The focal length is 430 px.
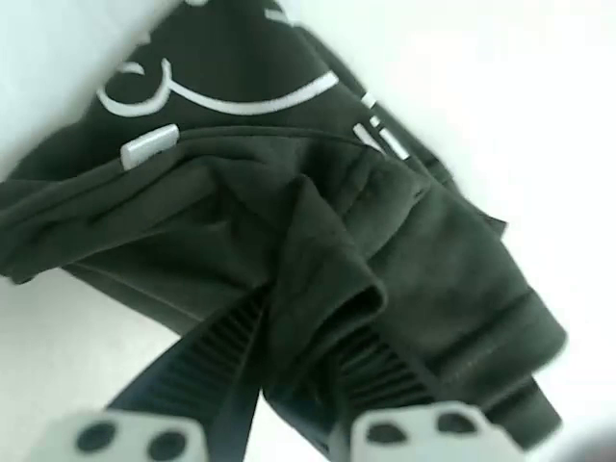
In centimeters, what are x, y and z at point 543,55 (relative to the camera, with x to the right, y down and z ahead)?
(8.4, -6.6, 16.2)

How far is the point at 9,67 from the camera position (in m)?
0.15

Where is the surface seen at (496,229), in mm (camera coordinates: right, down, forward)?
(72, -1, 174)

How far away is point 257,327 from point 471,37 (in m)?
0.13

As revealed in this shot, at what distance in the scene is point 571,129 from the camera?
0.17m

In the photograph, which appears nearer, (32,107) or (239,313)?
(239,313)

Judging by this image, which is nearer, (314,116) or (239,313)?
(239,313)

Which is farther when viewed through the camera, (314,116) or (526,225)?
(526,225)

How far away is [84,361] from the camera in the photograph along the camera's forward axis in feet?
0.57

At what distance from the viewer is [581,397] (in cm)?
19.3

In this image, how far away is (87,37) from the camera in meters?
0.15

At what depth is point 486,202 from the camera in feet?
0.57

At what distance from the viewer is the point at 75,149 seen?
0.15 m

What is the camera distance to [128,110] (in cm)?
14.5

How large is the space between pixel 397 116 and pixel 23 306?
16.0 cm

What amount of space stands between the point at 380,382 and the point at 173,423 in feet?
0.14

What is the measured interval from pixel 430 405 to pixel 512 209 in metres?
0.11

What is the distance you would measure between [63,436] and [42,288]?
11.6cm

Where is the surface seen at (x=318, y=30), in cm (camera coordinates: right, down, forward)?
(0.0, -7.2, 15.5)

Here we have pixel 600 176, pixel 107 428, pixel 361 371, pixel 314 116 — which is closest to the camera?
pixel 107 428

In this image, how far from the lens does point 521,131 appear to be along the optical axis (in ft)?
0.55

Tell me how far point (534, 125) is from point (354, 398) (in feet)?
0.44

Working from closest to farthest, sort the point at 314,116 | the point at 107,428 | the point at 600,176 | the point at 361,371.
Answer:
1. the point at 107,428
2. the point at 361,371
3. the point at 314,116
4. the point at 600,176
